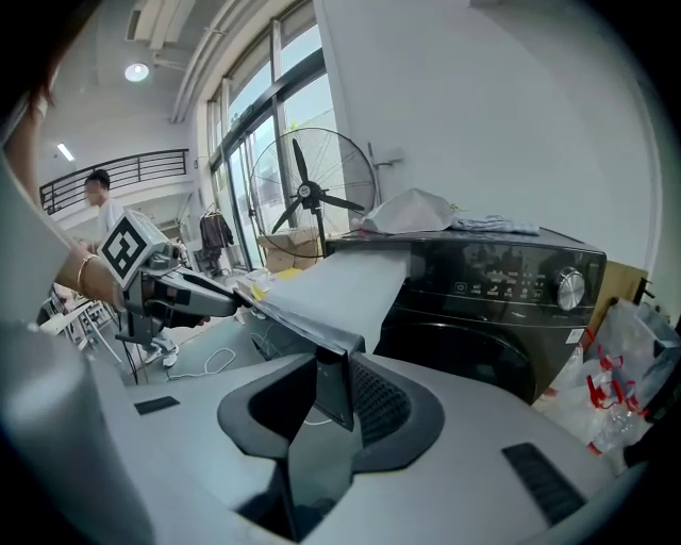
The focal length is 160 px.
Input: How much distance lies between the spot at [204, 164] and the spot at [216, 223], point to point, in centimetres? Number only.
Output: 157.1
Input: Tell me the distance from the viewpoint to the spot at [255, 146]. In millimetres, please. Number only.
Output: 1734
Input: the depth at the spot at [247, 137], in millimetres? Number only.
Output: 1733
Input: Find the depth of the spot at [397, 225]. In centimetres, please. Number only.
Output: 30.2
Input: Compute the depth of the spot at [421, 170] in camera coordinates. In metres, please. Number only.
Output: 0.736
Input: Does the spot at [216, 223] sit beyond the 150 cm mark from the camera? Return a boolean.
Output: True
